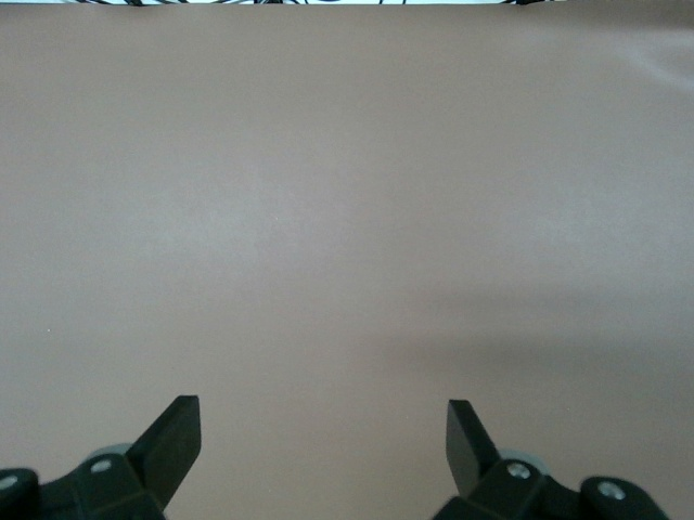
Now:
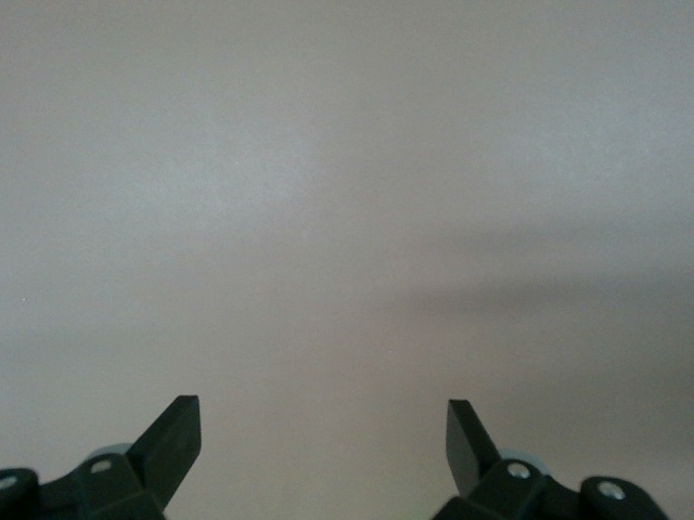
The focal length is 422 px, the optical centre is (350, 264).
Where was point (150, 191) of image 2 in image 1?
[189, 237]
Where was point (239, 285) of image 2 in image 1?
[263, 336]
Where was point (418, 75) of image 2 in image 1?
[454, 156]
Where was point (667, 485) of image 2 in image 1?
out of view
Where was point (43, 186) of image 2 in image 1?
[88, 222]
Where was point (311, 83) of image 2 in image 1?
[355, 154]
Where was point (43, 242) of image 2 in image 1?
[79, 275]
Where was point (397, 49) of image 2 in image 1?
[437, 131]
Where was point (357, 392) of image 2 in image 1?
[369, 456]
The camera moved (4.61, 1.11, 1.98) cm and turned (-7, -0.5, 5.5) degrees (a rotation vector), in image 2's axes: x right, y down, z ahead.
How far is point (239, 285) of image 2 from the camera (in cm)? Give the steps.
Same point in image 1: (263, 336)
Lens distortion: small
With the camera's turn undone = (263, 336) rotated by (7, 0.5, -5.5) degrees = (273, 291)
Disparity in x = 273 − 239 = 34 px
Pixels from centre = 273 − 350 = -77 px
Depth = (focal length × move right − pixels from centre × move ahead) / disparity = (422 × 4.61 − (-77) × 1.98) / 34 = (1945.42 − (-152.46)) / 34 = 2097.88 / 34 = 61.7 cm
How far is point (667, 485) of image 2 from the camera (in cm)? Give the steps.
Same point in image 1: out of view, so can't triangulate
Estimated depth ≈ 61.3 cm
